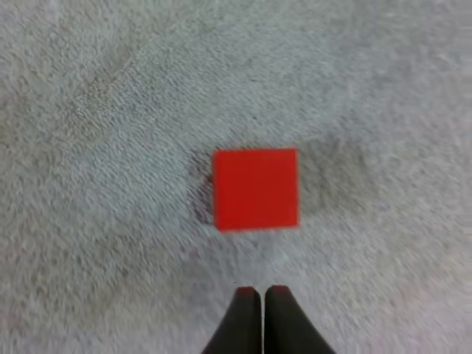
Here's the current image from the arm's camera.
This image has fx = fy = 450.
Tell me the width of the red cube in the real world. 3.7 cm or so.
